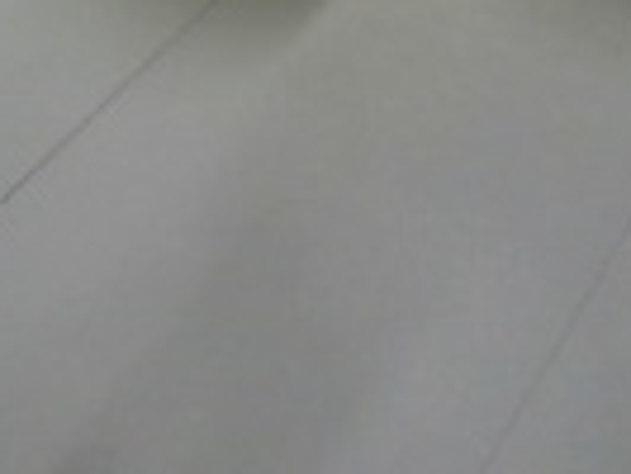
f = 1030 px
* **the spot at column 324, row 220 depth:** 19 cm.
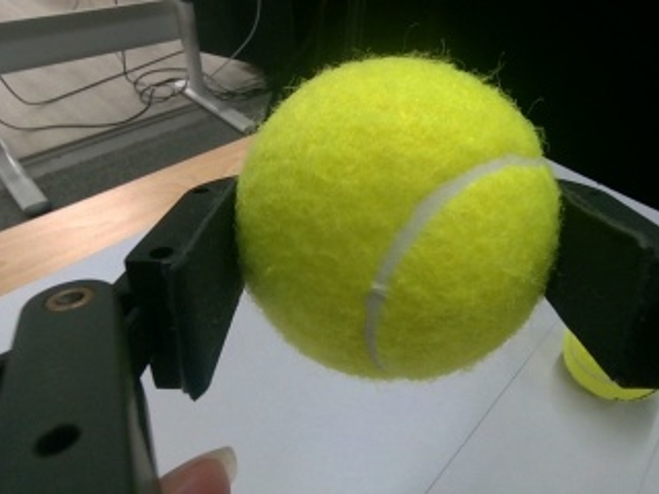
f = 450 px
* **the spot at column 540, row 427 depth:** 28 cm.
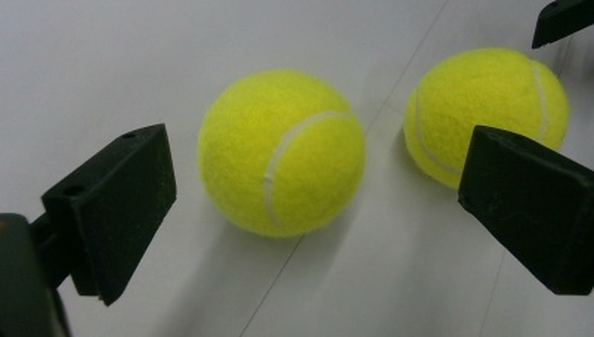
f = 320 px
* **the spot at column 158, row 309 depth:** 13 cm.
